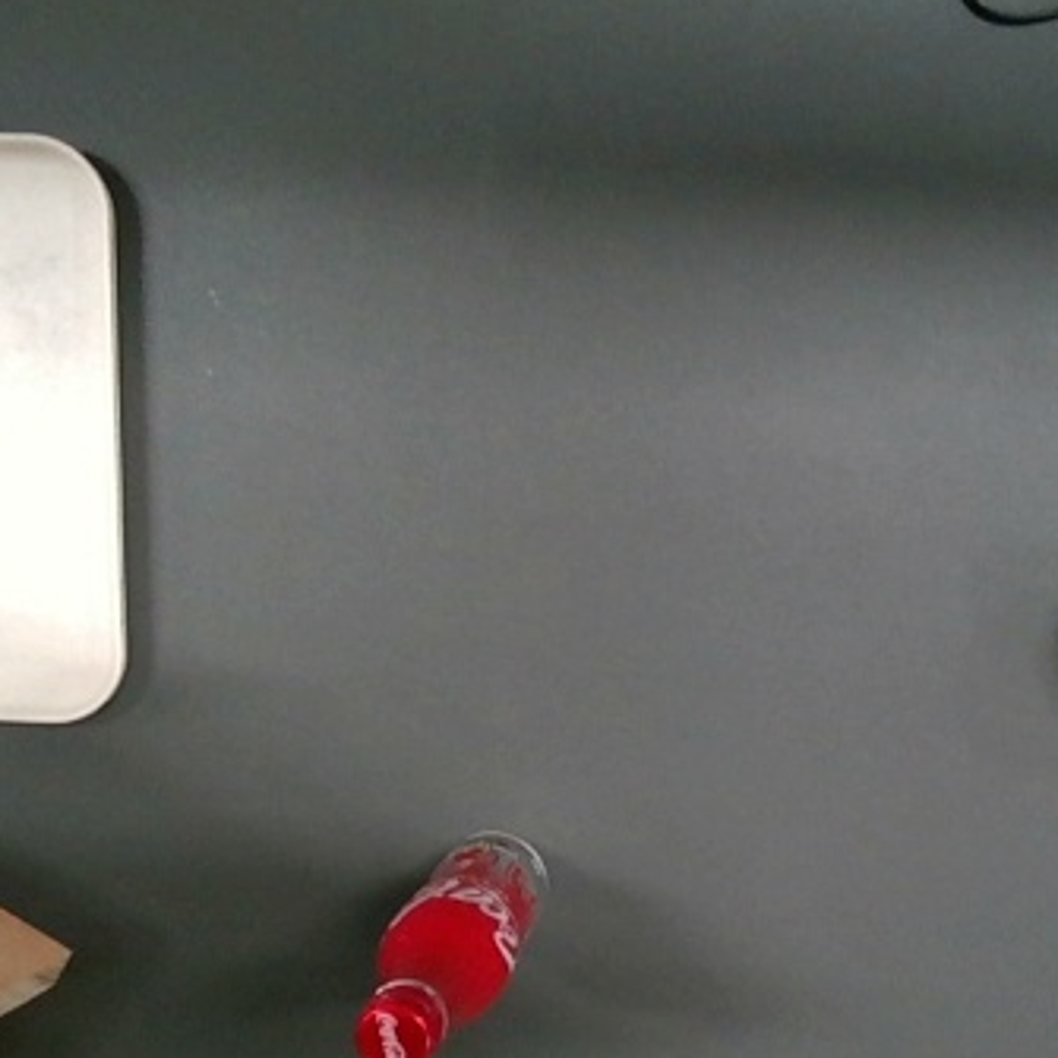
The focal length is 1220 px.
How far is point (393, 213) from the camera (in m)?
0.558
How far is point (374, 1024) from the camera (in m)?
0.412
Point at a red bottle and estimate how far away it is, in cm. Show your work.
Position in the image: (456, 939)
Endpoints: (399, 912), (498, 996)
Apparent size = √((498 − 399)² + (996 − 912)²) = 130 px
Physical size ≈ 5.1 cm
Depth = focal length × physical size / apparent size = 1220 × 5.1 / 130 = 47.9 cm
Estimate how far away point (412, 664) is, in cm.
58.5
